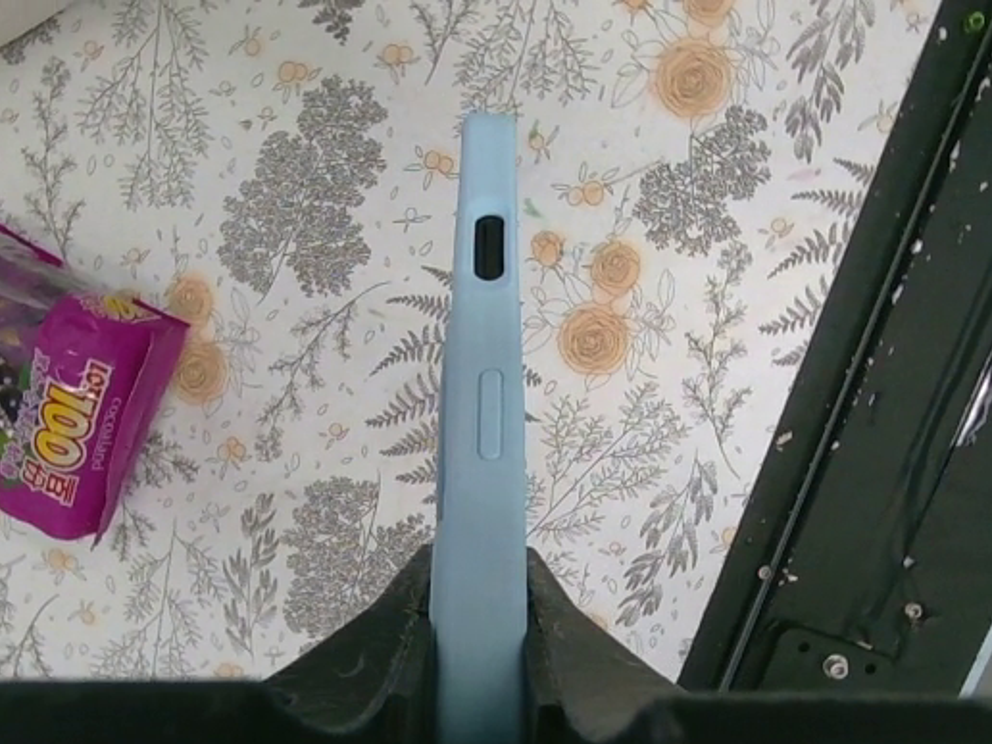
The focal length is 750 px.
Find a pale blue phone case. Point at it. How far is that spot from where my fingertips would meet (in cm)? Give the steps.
Where the fingertips would meet: pixel (477, 566), depth ≈ 14.9 cm
Pale blue phone case: pixel (477, 595), depth ≈ 10.1 cm
Ahead = object depth - fingertip depth = 10.1 - 14.9 = -4.8 cm
Right of the fingertips ≈ 0.1 cm
Down from the fingertips ≈ -0.2 cm
Straight-line distance = √(ahead² + right² + down²) = √((-4.8)² + 0.1² + (-0.2)²) = 4.8 cm
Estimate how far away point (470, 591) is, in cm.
10.1
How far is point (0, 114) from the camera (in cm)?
43.8
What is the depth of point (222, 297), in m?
0.441
